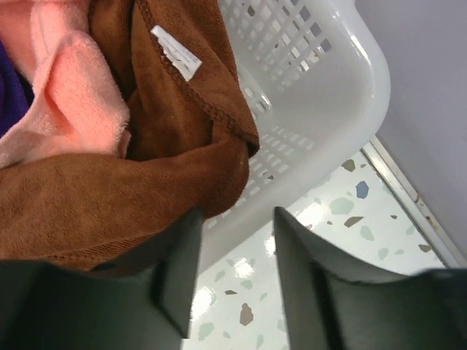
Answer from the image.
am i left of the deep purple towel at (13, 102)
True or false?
False.
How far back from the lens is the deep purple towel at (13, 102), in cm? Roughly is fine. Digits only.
17
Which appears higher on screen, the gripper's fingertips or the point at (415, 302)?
The gripper's fingertips.
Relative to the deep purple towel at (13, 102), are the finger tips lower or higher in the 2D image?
Lower.
